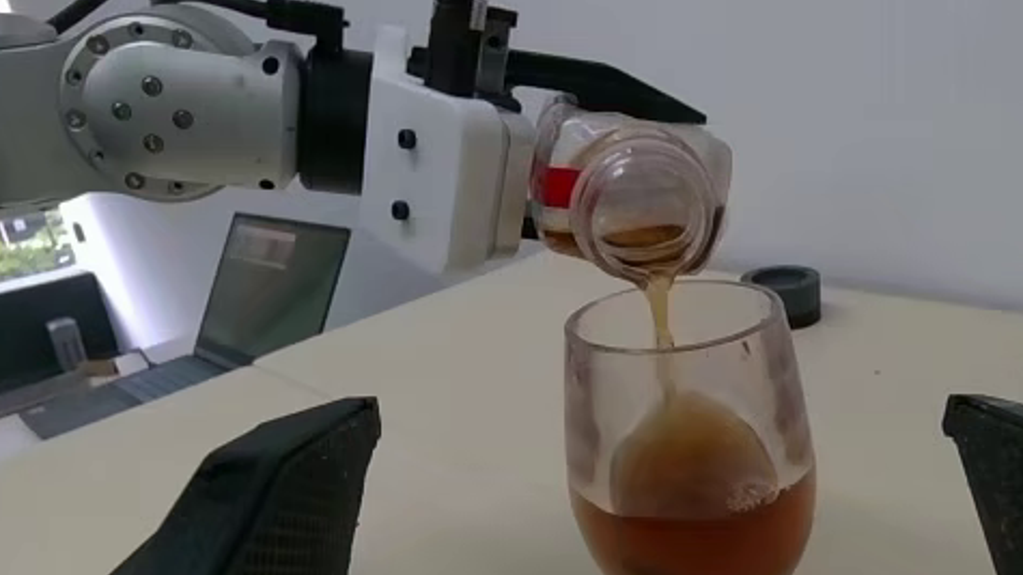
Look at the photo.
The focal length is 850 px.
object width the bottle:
56 millimetres
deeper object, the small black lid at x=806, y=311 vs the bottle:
the small black lid
